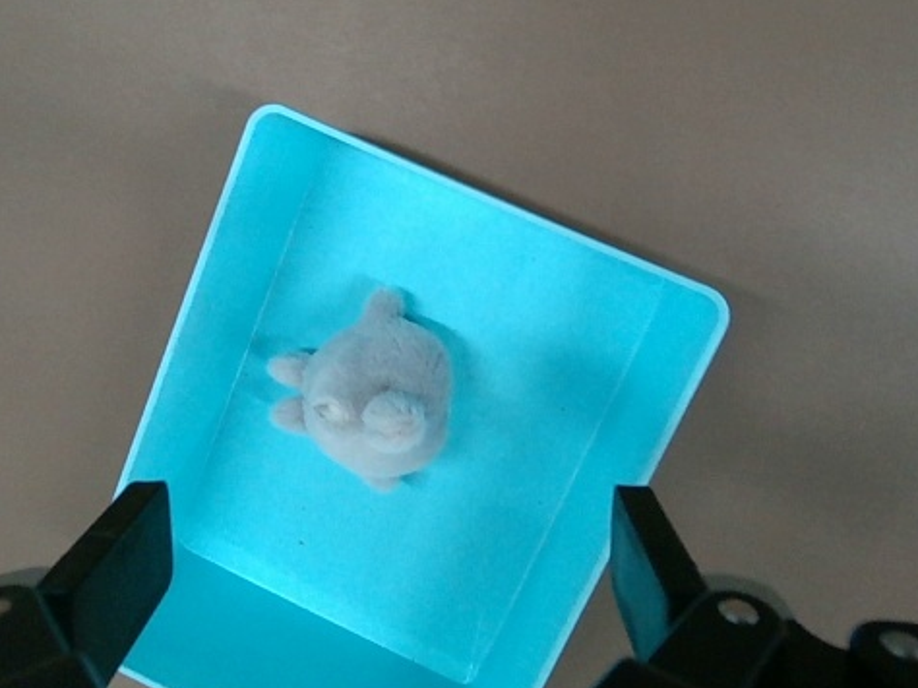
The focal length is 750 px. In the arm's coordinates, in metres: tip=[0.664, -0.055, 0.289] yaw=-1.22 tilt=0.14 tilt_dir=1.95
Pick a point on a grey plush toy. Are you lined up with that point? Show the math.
Grey plush toy: pixel (378, 382)
Spot straight below the gripper: (487, 303)
Error right in the picture: about -0.053 m
Error up in the picture: about -0.031 m
Picture right, in the arm's axes = (cos(yaw), sin(yaw)) = (cos(-1.22), sin(-1.22)) = (0.344, -0.939)
Picture up, in the arm's axes = (-sin(yaw), cos(yaw)) = (0.939, 0.344)
Move = error right * picture right + error up * picture up = -0.053 * (0.344, -0.939) + (-0.031) * (0.939, 0.344) = (-0.047, 0.039) m
Target = tip + move = (0.664, -0.055) + (-0.047, 0.039) = (0.617, -0.016) m
Length of the move = sqrt((-0.047)^2 + 0.039^2) = 0.061 m
Lined up (within 0.02 m)? 0.061 >= 0.02, so no
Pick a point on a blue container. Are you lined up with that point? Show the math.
Blue container: pixel (322, 586)
Spot straight below the gripper: (487, 303)
Error right in the picture: about -0.111 m
Error up in the picture: about -0.189 m
Picture right, in the arm's axes = (cos(yaw), sin(yaw)) = (cos(-1.22), sin(-1.22)) = (0.344, -0.939)
Picture up, in the arm's axes = (-sin(yaw), cos(yaw)) = (0.939, 0.344)
Move = error right * picture right + error up * picture up = -0.111 * (0.344, -0.939) + (-0.189) * (0.939, 0.344) = (-0.216, 0.039) m
Target = tip + move = (0.664, -0.055) + (-0.216, 0.039) = (0.448, -0.016) m
Length of the move = sqrt((-0.216)^2 + 0.039^2) = 0.219 m
Lined up (within 0.02 m)? 0.219 >= 0.02, so no
